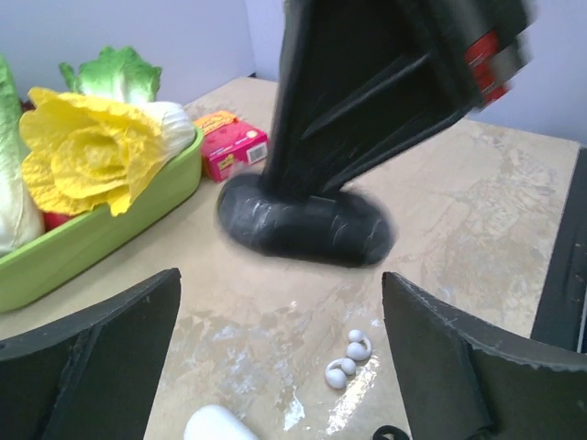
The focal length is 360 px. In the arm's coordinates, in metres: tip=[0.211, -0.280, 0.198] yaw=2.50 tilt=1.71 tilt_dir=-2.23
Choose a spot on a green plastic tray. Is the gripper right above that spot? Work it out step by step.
Green plastic tray: pixel (38, 268)
Going straight down, the gripper lands at: (279, 281)
Offset right in the image ≈ -0.275 m
Offset up in the image ≈ 0.151 m
Image right, in the arm's axes = (cos(yaw), sin(yaw)) = (cos(2.50), sin(2.50)) = (-0.801, 0.598)
Image up, in the arm's axes = (-sin(yaw), cos(yaw)) = (-0.598, -0.801)
Move = offset right × image right + offset up × image up = -0.275 × (-0.801, 0.598) + 0.151 × (-0.598, -0.801) = (0.130, -0.285) m
Target = tip + move = (0.211, -0.280) + (0.130, -0.285) = (0.341, -0.565) m
Distance to move = √(0.130² + (-0.285)²) = 0.313 m
Lined up (within 0.02 m)? 0.313 ≥ 0.02, so no
